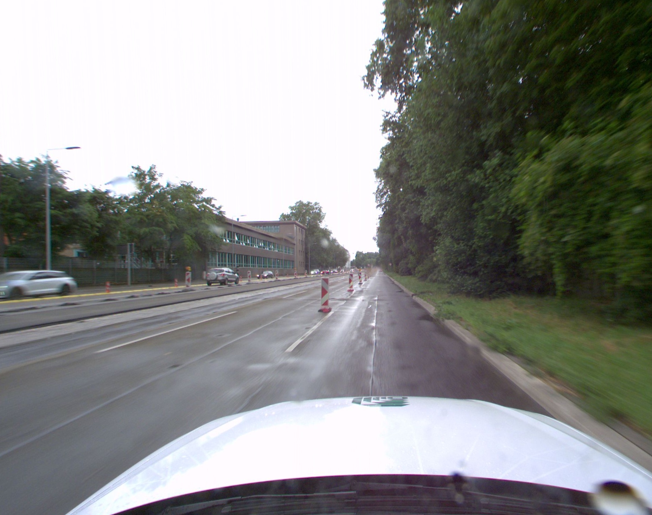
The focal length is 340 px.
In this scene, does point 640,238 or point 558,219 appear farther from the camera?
point 558,219

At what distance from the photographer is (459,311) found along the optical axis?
9.75m

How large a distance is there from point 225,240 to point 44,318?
51961 millimetres

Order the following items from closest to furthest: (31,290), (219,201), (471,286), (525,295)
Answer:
(525,295)
(471,286)
(31,290)
(219,201)

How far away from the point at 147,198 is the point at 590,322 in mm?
45059

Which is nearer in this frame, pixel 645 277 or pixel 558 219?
pixel 645 277

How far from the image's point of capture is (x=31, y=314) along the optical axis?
40.2 feet

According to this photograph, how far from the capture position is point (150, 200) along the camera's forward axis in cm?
4264

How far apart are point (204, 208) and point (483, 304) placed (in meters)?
42.7

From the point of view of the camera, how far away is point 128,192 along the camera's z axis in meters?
45.5

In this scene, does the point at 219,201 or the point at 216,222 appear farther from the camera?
the point at 219,201

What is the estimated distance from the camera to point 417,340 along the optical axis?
7.19m

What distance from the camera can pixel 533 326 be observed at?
22.1 feet

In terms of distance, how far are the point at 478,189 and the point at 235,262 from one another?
57.0 metres

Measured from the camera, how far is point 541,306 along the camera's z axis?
32.5 ft

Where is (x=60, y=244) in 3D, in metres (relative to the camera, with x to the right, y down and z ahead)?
(-21.18, -0.93, 31.32)

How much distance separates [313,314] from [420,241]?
20095 mm

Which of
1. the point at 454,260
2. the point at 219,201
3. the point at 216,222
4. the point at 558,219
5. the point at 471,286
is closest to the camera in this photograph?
the point at 558,219

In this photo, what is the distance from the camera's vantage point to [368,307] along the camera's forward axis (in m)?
13.5

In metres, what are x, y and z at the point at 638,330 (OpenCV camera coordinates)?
(5.73, 1.33, 5.45)

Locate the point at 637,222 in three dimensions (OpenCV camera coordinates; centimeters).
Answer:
(560, -62, 541)

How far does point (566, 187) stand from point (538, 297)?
670 centimetres

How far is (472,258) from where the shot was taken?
46.0 feet
